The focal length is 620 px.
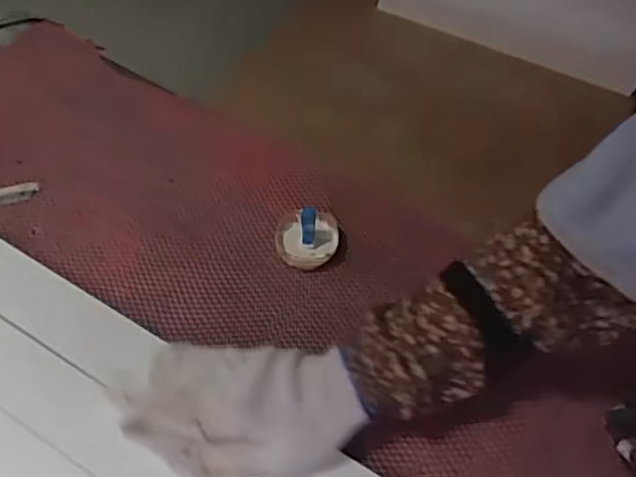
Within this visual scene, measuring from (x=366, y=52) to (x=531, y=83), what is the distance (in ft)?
1.391

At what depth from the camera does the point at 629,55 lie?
1510 mm

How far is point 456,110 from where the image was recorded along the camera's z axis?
1.647 metres

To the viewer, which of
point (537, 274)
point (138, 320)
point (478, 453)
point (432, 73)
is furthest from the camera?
point (432, 73)

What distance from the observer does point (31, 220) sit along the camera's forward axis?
24.59 inches

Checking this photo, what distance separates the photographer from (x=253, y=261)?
0.614 m

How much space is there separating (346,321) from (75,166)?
0.344m

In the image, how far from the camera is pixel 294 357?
50.2 cm

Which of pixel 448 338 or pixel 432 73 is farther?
pixel 432 73

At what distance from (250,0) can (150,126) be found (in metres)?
0.948

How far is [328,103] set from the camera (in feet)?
5.376

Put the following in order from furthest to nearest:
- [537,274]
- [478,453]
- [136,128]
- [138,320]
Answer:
[136,128] > [138,320] > [478,453] > [537,274]

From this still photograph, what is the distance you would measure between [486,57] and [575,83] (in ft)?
0.758

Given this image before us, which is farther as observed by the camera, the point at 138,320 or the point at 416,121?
the point at 416,121

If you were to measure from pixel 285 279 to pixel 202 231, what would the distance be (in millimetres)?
102

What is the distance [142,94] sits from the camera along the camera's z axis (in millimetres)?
728

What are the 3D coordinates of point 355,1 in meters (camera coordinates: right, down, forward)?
(0.094, -0.601, 1.581)

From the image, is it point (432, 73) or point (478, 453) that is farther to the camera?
point (432, 73)

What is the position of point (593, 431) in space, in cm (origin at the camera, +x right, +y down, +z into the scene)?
(23.5, 16.5, 53.5)

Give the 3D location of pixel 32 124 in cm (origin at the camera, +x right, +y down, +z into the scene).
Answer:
(-31.9, -12.7, 68.8)

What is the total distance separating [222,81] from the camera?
1.638 meters

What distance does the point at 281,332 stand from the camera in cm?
57.5

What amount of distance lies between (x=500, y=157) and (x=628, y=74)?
0.359m
